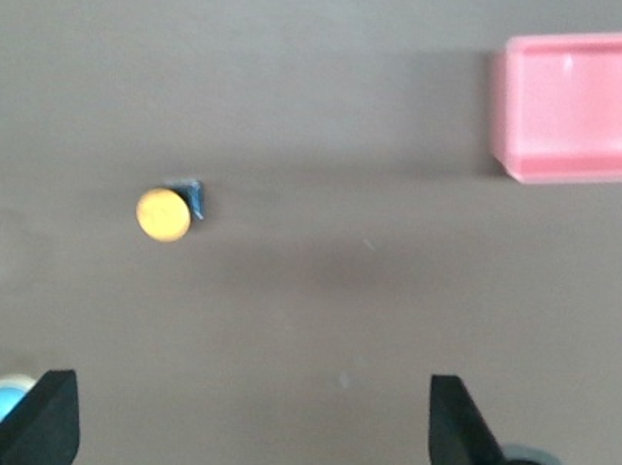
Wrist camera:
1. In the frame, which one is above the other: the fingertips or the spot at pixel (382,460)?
the fingertips
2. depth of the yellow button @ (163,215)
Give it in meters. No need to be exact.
around 0.47 meters
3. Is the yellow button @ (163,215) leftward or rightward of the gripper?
left
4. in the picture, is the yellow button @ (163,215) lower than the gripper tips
no
